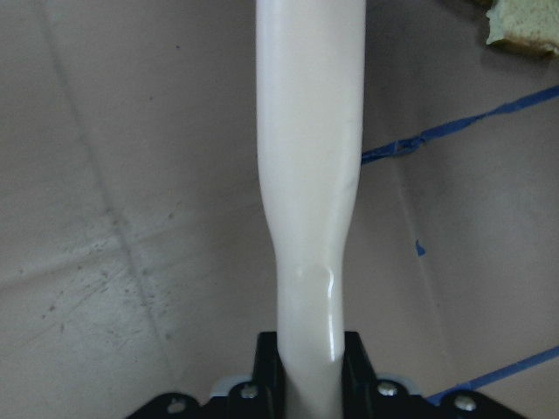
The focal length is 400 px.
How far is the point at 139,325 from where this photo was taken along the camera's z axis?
0.36m

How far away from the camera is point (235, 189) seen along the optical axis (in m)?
0.36

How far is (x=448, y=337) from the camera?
384mm

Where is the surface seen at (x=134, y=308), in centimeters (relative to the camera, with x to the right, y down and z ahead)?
(-13.0, 8.6, 35.7)

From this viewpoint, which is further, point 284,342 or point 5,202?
point 5,202

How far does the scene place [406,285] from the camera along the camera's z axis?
377 mm

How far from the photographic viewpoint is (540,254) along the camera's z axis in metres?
0.39

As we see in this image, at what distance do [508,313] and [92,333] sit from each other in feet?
1.27

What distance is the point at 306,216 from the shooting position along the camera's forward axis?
0.14 meters

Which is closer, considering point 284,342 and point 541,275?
point 284,342

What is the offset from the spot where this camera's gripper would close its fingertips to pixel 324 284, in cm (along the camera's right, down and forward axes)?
(0.2, -3.2, -2.0)

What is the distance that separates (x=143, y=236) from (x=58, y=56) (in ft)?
0.54

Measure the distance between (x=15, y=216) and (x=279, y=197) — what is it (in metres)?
0.30

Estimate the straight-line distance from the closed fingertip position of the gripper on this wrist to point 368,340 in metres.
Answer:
0.24

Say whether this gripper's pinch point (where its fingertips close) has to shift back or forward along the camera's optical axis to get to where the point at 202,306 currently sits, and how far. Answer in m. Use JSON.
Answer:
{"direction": "forward", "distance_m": 0.202}

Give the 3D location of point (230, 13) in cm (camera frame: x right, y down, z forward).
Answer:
(-4.4, -16.9, 34.6)

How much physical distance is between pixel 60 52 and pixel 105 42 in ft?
0.12

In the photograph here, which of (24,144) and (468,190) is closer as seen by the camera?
(24,144)

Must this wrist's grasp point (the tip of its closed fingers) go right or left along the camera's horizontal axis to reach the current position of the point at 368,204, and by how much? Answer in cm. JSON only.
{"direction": "right", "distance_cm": 6.6}

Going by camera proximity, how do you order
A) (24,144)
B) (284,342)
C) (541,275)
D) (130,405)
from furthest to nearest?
1. (541,275)
2. (130,405)
3. (24,144)
4. (284,342)

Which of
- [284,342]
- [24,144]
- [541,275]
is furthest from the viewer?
[541,275]

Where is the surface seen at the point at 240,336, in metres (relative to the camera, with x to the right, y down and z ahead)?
(-0.037, 0.114, 0.367)

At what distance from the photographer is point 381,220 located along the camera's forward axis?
371 mm

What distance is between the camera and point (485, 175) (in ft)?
1.24

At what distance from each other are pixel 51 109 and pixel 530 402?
51.9 centimetres

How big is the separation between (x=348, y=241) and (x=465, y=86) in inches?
6.96

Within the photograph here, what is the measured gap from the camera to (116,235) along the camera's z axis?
351 millimetres
